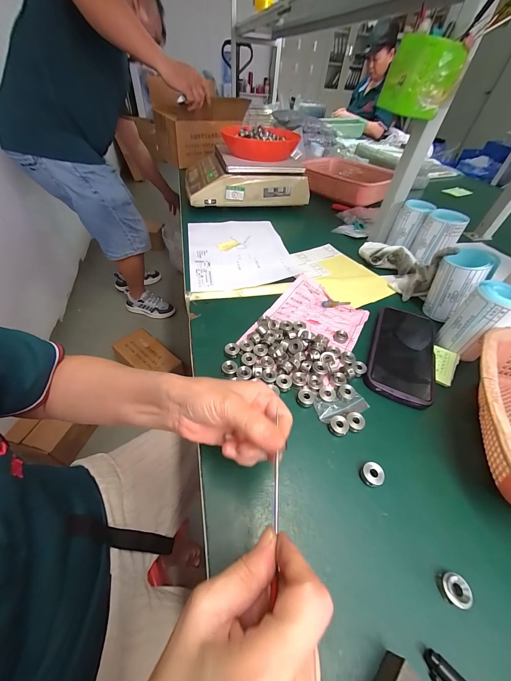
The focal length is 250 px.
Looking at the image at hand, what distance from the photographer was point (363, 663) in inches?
7.01

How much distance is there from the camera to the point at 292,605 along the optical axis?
11.7 centimetres

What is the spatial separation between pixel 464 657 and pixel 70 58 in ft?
4.128

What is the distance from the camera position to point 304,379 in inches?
12.47

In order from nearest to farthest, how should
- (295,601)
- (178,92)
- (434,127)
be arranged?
(295,601) → (434,127) → (178,92)

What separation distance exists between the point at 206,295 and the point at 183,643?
1.222ft

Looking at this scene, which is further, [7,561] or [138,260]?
[138,260]

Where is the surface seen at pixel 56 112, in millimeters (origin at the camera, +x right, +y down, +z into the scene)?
(-543, -626, 676)

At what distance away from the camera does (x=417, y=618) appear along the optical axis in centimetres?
19.3

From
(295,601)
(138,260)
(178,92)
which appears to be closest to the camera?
(295,601)

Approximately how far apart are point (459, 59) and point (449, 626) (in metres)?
0.624

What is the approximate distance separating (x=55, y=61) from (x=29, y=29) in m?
0.079

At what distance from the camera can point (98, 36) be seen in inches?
23.58

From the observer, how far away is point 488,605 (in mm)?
200

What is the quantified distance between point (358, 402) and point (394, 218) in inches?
17.54

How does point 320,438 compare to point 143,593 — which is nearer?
point 320,438

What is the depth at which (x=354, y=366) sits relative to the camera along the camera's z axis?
0.338 metres

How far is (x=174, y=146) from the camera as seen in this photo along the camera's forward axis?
2.760 feet

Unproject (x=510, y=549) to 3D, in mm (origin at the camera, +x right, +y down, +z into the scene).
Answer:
(219, 179, 224)

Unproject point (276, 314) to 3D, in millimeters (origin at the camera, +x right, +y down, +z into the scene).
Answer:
(33, -43, 405)

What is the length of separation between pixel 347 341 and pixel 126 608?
0.447 m

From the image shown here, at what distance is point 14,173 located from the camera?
1.237 metres

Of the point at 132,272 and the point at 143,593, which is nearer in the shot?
the point at 143,593
